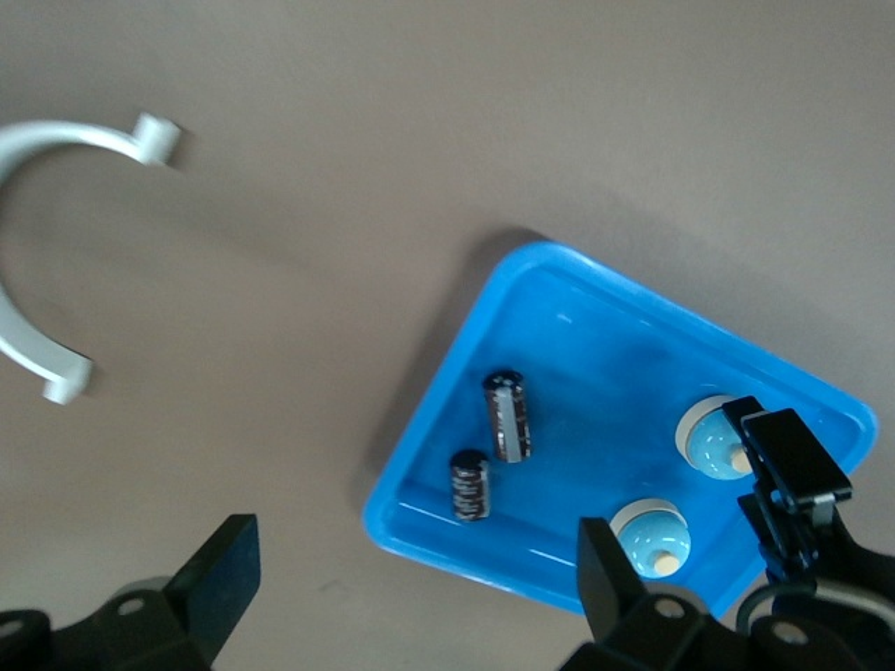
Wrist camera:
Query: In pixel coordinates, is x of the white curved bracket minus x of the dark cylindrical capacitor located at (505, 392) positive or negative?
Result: negative
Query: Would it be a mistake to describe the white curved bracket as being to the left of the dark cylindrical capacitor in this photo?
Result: no
